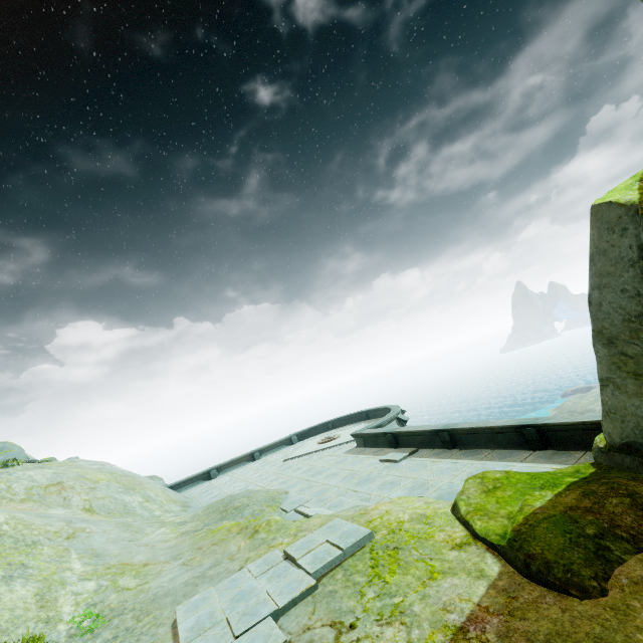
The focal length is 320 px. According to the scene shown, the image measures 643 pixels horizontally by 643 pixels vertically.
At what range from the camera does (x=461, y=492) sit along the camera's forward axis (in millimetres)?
7367

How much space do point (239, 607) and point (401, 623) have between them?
3306 mm

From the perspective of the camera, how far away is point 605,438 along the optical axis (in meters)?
6.95

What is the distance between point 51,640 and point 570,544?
10588 millimetres

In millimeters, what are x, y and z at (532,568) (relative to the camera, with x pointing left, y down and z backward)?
(-3042, 3548, -4625)

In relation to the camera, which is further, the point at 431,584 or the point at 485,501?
the point at 485,501

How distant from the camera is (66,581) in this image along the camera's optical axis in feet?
28.9

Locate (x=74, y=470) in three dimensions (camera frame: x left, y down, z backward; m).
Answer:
(14.37, 8.69, -18.73)

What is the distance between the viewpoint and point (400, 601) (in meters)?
5.07

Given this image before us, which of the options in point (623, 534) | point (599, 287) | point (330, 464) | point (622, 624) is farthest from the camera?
point (330, 464)

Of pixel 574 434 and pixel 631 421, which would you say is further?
pixel 574 434

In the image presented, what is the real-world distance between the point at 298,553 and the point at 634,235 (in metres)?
9.28

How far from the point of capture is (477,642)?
396cm

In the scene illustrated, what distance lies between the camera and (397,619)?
15.6 ft

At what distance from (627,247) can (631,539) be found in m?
4.88

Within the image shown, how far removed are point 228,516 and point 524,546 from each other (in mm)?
11044

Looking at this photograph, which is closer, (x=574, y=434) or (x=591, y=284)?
(x=591, y=284)

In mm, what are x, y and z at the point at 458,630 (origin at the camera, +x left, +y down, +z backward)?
(-1798, 4050, -4215)

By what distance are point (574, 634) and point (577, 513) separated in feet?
6.97

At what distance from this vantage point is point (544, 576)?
14.6 feet

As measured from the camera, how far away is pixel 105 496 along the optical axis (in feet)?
55.4

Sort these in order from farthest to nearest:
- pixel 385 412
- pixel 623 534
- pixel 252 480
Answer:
pixel 385 412 > pixel 252 480 > pixel 623 534

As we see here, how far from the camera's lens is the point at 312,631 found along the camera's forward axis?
5098mm
